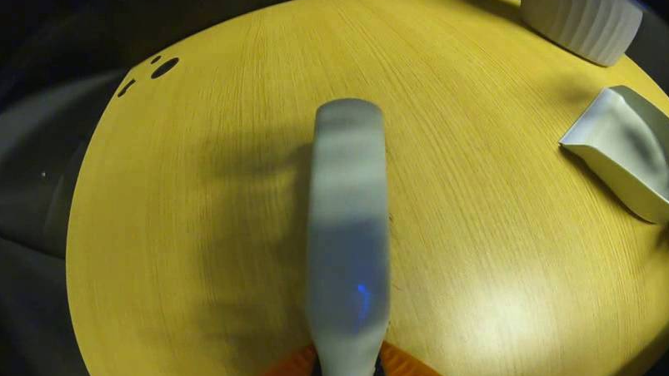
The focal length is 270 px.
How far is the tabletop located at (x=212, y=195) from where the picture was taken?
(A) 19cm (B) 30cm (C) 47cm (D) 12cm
(A)
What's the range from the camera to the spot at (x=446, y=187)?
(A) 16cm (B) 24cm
(A)
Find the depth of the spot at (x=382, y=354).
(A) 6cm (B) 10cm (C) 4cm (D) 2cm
(B)
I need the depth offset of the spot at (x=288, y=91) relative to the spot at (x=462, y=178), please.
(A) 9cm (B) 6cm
(B)
